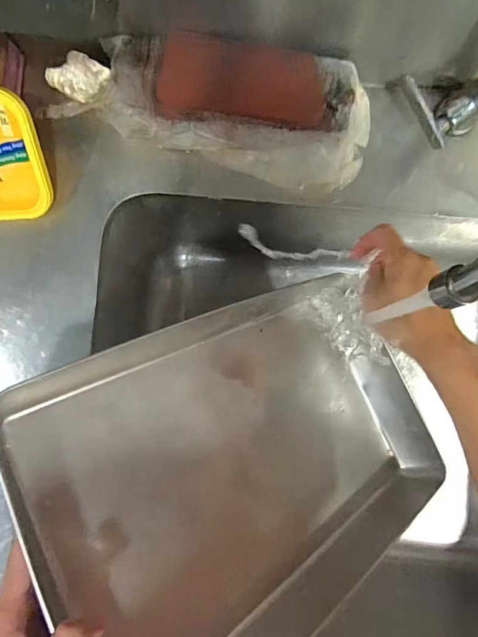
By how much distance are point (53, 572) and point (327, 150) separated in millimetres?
431

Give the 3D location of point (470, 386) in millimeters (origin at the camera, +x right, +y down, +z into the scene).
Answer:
(177, 52, 321)

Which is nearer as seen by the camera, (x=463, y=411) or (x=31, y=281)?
(x=463, y=411)

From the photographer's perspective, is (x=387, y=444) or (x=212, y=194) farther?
(x=387, y=444)

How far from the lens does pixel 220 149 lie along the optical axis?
0.43 metres

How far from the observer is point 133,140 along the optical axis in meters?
0.43

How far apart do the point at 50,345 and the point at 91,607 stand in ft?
0.79

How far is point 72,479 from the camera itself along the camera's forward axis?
1.127ft

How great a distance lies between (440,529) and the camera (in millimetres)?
696

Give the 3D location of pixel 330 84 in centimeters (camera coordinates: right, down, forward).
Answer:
(8.4, -21.5, 38.5)

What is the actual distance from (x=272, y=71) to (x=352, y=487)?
45.9 centimetres

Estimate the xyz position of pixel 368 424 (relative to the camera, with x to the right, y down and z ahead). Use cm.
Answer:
(16.8, 13.8, 54.2)

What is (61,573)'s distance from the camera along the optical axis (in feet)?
1.04

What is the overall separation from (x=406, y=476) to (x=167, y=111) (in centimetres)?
49.9

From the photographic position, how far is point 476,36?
37.6 cm

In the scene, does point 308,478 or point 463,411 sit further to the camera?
point 308,478

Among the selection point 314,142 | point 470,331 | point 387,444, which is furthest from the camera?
point 470,331

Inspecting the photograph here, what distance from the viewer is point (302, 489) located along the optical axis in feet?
1.52

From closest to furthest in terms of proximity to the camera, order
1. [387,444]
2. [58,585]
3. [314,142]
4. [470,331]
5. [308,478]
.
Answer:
[58,585] → [314,142] → [308,478] → [387,444] → [470,331]

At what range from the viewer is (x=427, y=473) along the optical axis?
0.52 m

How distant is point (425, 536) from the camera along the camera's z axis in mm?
702

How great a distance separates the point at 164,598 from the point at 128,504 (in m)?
0.09

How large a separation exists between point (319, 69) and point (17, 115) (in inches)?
10.90
